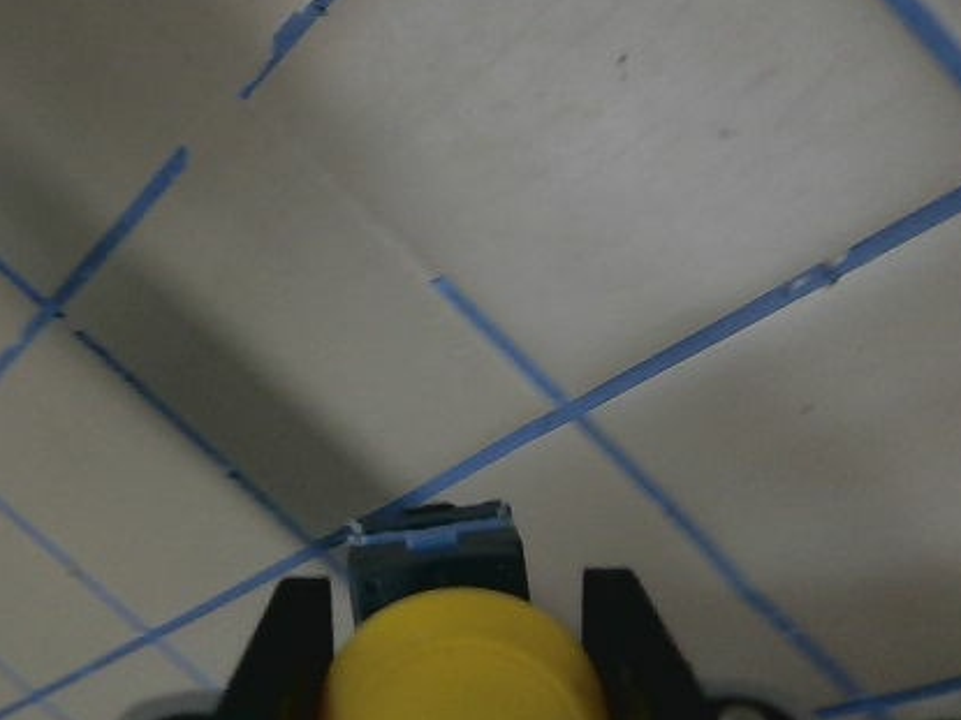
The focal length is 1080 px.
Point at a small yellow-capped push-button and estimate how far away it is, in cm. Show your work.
Location: (461, 693)
Opposite edges: (325, 695), (600, 695)
Size in the image = 600 - 325 = 275 px
True size ≈ 3.5 cm
Depth = focal length × true size / size in the image = 1080 × 3.5 / 275 = 13.7 cm
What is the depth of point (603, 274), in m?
0.517
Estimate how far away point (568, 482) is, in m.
0.607
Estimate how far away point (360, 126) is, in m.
0.519
